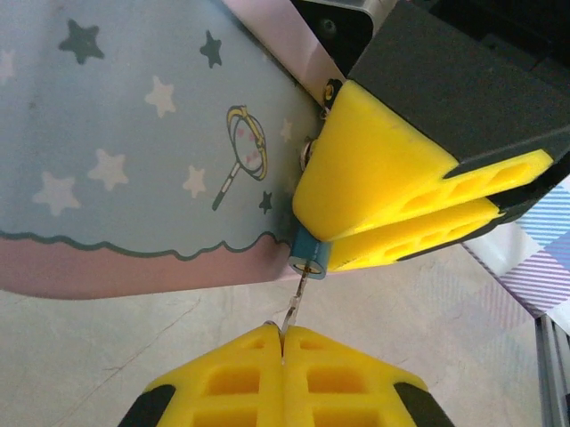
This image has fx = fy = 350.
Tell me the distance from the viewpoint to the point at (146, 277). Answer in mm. 65
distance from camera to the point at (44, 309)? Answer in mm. 159
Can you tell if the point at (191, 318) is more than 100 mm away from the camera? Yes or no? Yes.
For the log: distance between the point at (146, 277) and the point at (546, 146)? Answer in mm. 90
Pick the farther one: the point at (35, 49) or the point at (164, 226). point at (164, 226)
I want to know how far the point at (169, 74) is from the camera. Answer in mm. 62
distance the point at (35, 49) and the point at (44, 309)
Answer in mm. 152
